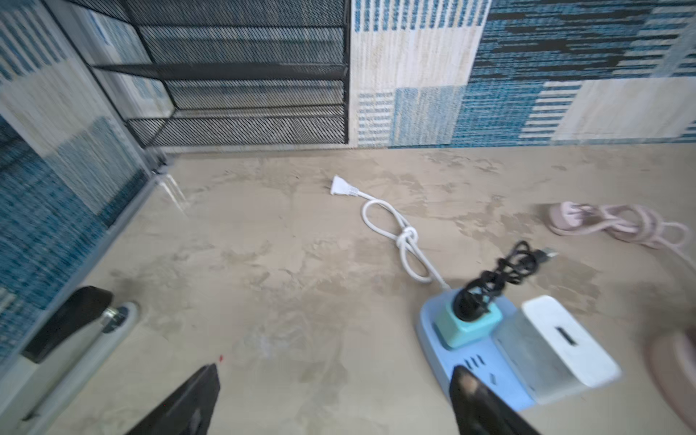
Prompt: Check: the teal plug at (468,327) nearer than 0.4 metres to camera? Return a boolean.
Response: true

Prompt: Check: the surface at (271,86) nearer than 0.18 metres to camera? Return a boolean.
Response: false

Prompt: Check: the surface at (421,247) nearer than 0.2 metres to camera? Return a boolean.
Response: false

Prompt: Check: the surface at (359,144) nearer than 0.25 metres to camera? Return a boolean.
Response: false

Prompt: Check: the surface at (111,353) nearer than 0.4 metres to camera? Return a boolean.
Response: true

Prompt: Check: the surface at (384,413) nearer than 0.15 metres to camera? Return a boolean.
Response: false

